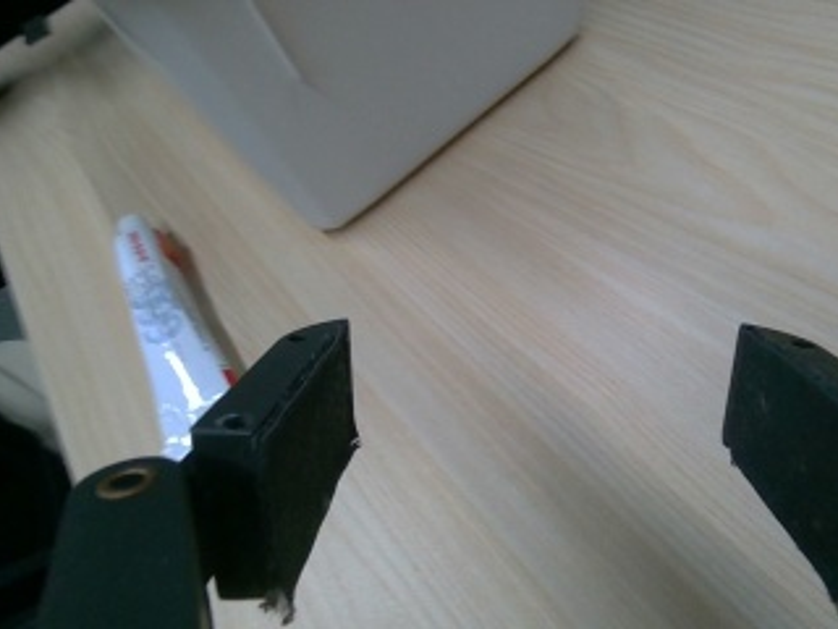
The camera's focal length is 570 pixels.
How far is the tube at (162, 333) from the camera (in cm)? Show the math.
Actual size ~ 2.6 cm
Opposite edges: (137, 340), (203, 324)
Size in pixels = sqrt((203 - 137)**2 + (340 - 324)**2) = 68 px
Depth = focal length * actual size / size in pixels = 570 * 2.6 / 68 = 21.8 cm
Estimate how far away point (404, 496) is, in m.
0.17
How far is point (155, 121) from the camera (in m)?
0.34
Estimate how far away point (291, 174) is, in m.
0.21
